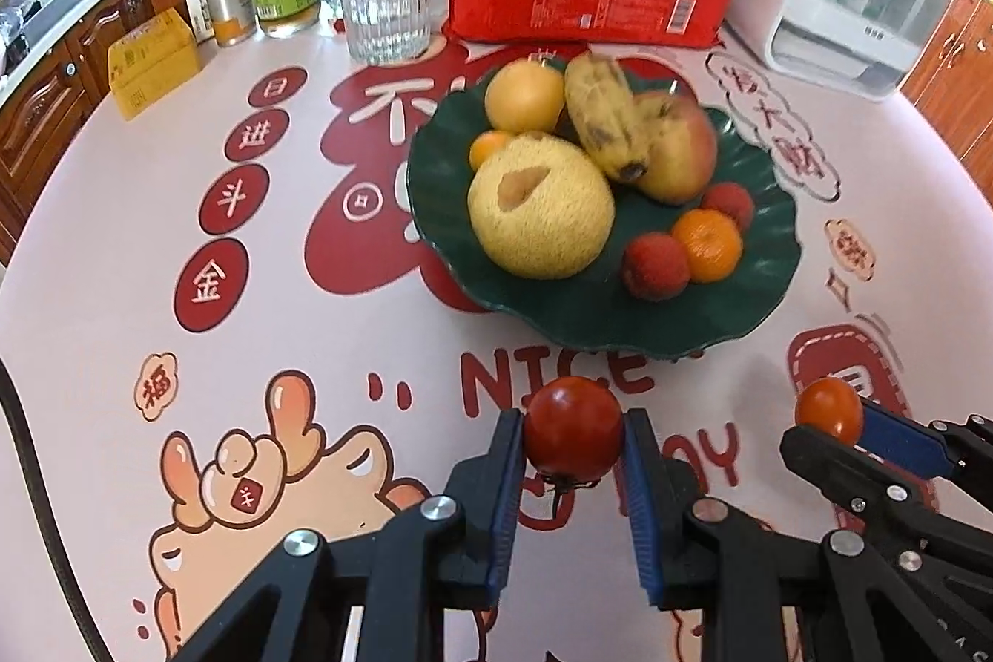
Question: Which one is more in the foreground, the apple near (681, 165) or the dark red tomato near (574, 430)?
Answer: The dark red tomato sits closer.

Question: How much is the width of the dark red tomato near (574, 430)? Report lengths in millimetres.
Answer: My estimate is 24 millimetres.

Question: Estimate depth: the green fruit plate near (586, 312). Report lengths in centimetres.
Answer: That's 21.7 centimetres.

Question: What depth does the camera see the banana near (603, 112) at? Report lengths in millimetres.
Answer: It's roughly 201 millimetres from the lens.

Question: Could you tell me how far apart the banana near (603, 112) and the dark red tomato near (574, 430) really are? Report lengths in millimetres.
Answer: About 156 millimetres apart.

